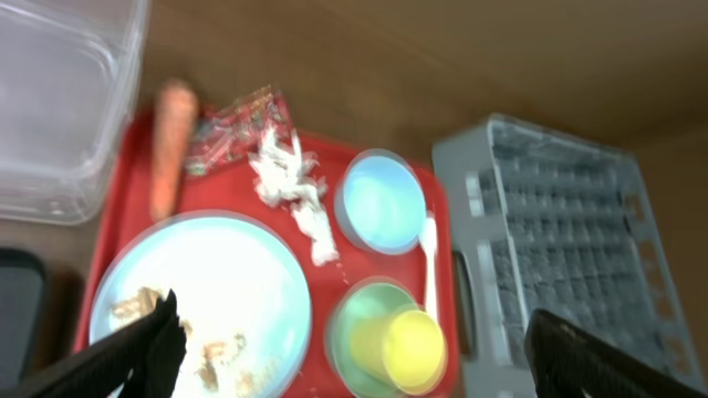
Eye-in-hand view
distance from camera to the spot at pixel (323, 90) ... 0.48 m
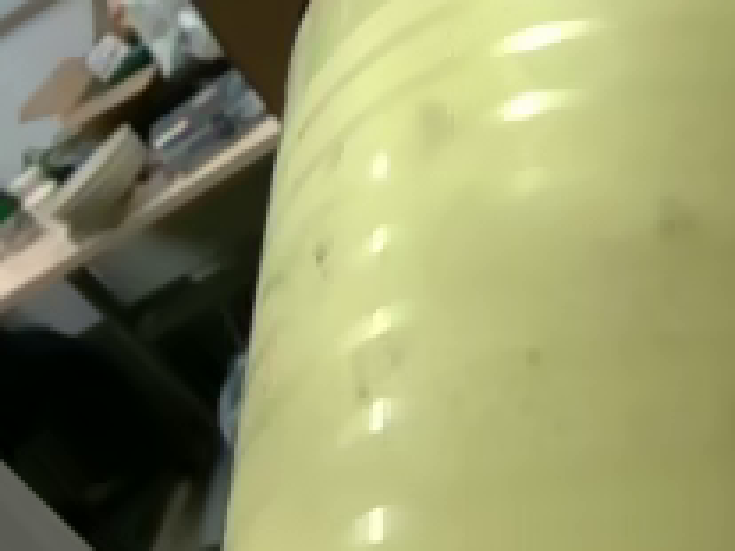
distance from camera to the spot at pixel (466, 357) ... 0.07 m
